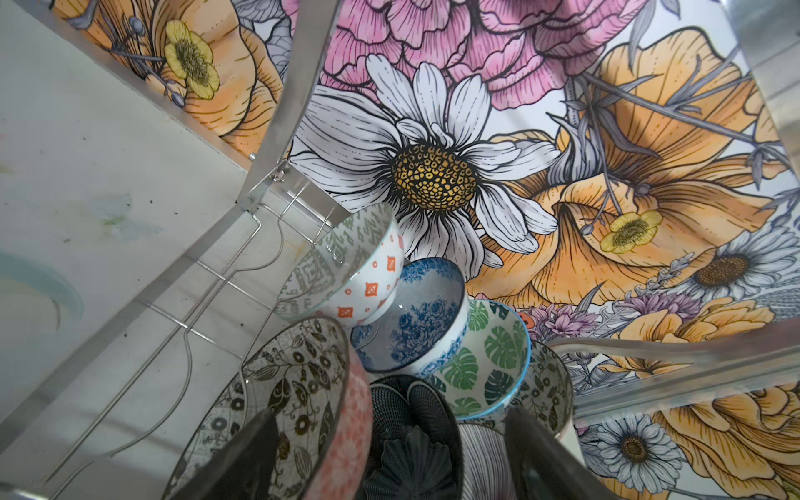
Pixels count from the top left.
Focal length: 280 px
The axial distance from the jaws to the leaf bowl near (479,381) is 146 mm.
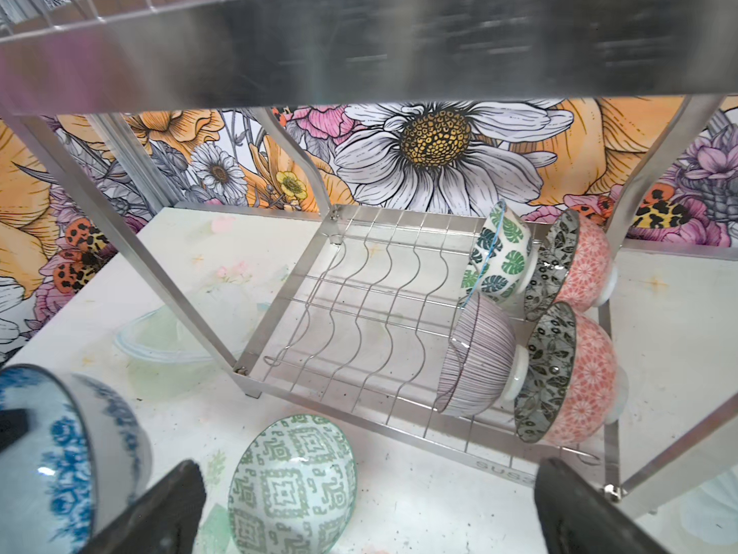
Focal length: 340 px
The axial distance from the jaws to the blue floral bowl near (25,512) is 59 mm.
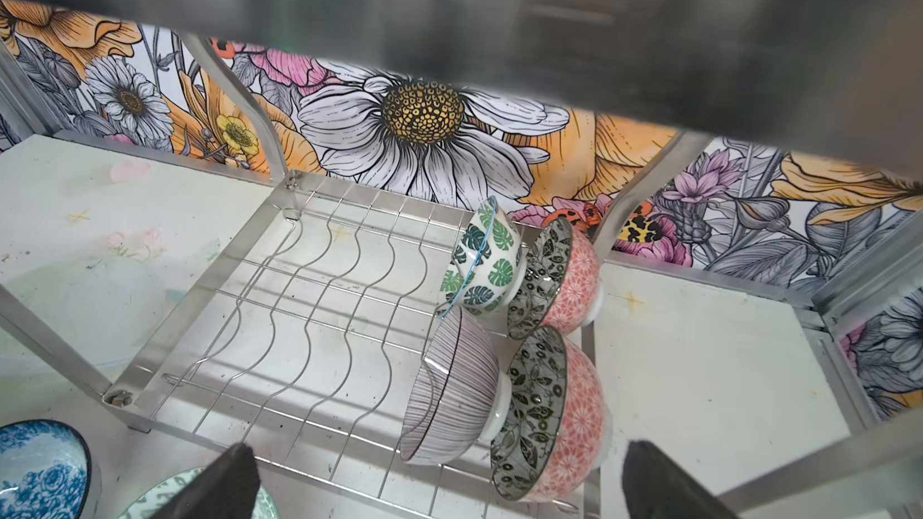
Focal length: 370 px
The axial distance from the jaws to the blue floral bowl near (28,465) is 121 mm.
